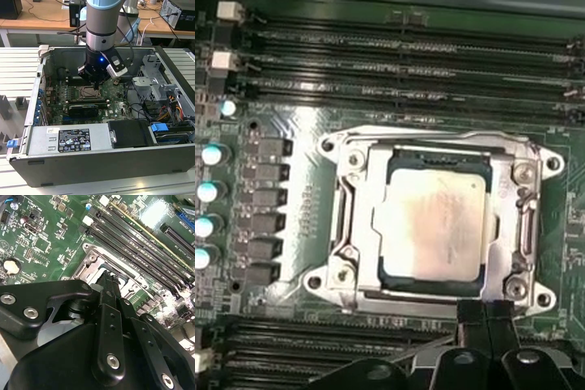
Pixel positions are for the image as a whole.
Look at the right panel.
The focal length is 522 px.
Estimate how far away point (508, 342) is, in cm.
12.6
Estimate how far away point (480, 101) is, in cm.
21.9
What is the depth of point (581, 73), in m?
0.211
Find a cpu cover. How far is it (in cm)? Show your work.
Position in the image: (527, 212)
Endpoints: (333, 217), (537, 228)
Apparent size = √((537 - 333)² + (228 - 217)²) = 204 px
True size ≈ 8.2 cm
Depth = focal length × true size / apparent size = 522 × 8.2 / 204 = 21.0 cm
